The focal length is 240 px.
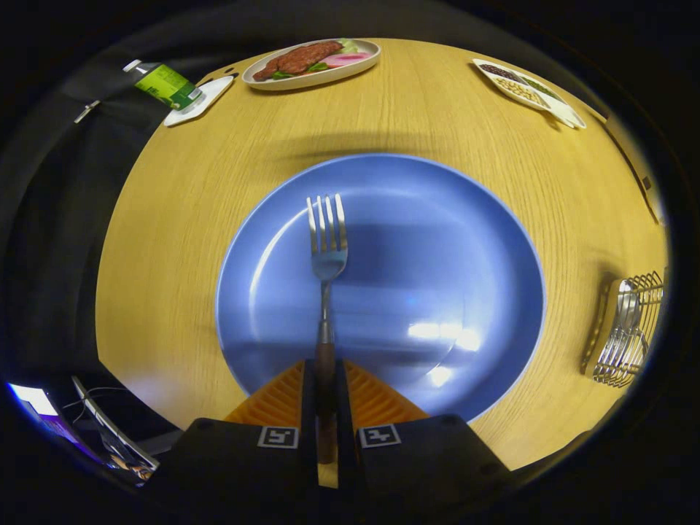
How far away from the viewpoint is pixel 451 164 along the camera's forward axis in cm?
16.0

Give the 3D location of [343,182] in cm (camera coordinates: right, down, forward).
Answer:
(-0.4, -6.3, 15.5)

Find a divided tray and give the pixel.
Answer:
[526,84]

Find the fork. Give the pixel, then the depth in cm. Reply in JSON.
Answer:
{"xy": [327, 248], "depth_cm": 15.6}

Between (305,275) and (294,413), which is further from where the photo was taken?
(305,275)

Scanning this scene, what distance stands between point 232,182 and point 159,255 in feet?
0.404

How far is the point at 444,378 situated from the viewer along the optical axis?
5.00 inches

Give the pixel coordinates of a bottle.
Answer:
(165, 84)

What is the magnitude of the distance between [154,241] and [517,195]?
0.358 metres

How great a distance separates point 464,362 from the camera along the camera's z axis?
0.416 feet

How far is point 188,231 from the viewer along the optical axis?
195mm

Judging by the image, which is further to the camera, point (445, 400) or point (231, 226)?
point (231, 226)

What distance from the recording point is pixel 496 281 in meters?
0.132

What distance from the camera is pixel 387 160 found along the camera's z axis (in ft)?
0.467

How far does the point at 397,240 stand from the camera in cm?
15.2

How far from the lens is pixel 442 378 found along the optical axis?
0.417ft

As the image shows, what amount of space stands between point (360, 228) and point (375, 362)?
0.326ft

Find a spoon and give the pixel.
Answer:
(628, 310)

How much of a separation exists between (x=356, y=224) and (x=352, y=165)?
46 mm

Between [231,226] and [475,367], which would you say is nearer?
[475,367]

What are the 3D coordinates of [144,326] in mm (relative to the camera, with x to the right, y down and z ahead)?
(-230, 81, 185)
